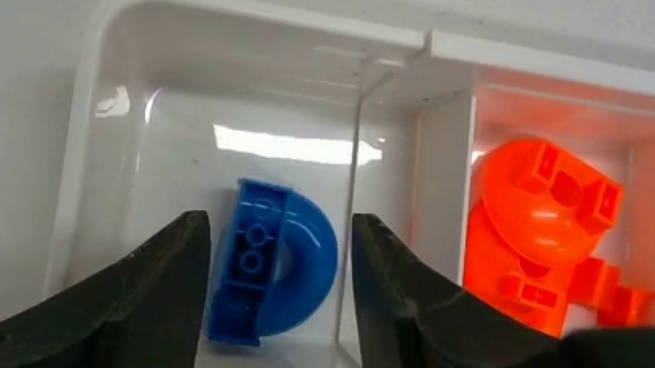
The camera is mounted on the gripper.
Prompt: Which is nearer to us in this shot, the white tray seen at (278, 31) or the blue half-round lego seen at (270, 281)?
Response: the white tray

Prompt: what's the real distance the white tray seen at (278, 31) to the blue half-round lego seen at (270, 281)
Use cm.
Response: 7.4 centimetres

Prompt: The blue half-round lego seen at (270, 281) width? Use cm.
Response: 3.6 centimetres

